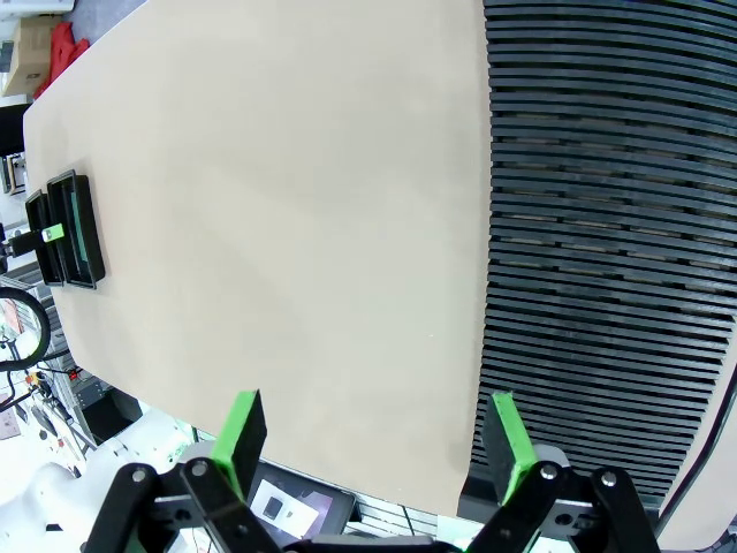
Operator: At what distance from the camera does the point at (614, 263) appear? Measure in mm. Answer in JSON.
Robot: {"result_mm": 224}
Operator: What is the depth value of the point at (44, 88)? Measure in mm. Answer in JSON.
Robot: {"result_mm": 2011}
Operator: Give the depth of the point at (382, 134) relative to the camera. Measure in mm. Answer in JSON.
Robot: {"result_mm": 291}
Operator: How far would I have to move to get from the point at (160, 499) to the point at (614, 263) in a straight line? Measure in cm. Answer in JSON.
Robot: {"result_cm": 26}
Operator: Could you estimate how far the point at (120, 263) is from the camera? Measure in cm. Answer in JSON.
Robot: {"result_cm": 53}
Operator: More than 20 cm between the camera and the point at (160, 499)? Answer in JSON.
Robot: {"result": false}
